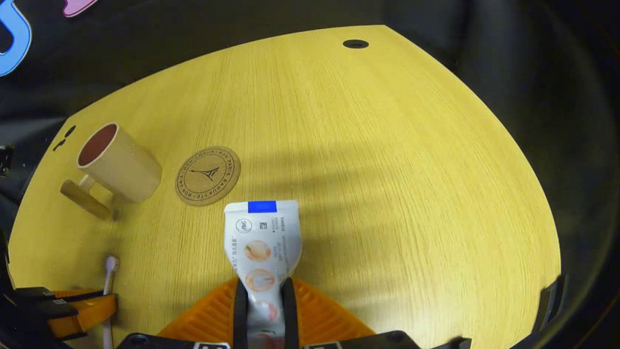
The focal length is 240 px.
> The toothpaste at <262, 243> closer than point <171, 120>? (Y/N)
Y.
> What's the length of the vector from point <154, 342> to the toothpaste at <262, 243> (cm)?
I get 8.5 cm.
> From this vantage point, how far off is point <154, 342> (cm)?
Depth: 5.1 cm.
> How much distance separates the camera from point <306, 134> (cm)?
30.3 cm or so.
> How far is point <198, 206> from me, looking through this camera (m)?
0.258 m, roughly.
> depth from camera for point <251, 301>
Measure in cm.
It's 10.8 cm away.
